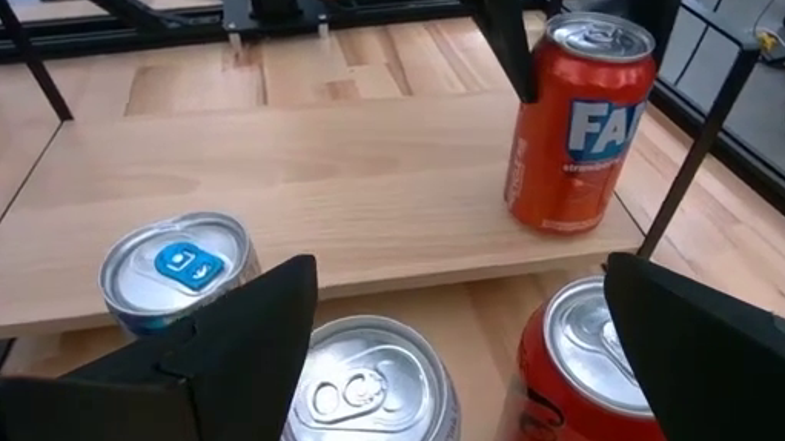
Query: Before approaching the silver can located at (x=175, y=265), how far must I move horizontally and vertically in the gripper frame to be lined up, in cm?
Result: left by 9.5 centimeters, down by 3.0 centimeters
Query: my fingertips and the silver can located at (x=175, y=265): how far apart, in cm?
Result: roughly 11.4 centimeters
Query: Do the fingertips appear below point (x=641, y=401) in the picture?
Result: no
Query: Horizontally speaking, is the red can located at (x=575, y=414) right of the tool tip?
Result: yes
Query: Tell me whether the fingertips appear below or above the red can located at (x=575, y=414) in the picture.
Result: above
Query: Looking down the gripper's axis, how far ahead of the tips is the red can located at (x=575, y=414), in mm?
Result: roughly 26 millimeters
